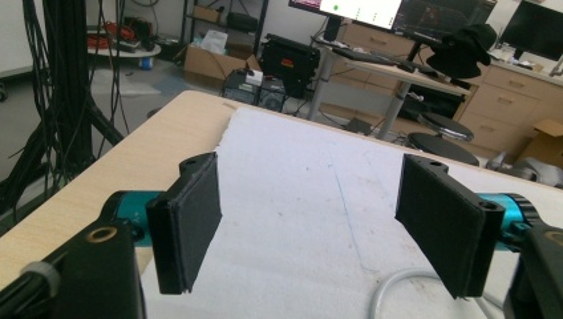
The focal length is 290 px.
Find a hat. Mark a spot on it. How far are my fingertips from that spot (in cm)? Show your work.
Where the fingertips would meet: pixel (306, 178), depth ≈ 11.4 cm
Hat: pixel (460, 51), depth ≈ 152.6 cm
Ahead = object depth - fingertip depth = 152.6 - 11.4 = 141.2 cm
Right of the fingertips ≈ 94.2 cm
Down from the fingertips ≈ -58.6 cm
Straight-line distance = √(ahead² + right² + down²) = √(141.2² + 94.2² + (-58.6)²) = 179.6 cm
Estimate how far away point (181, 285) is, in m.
0.075
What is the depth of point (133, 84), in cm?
213.8
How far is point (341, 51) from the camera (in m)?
1.482
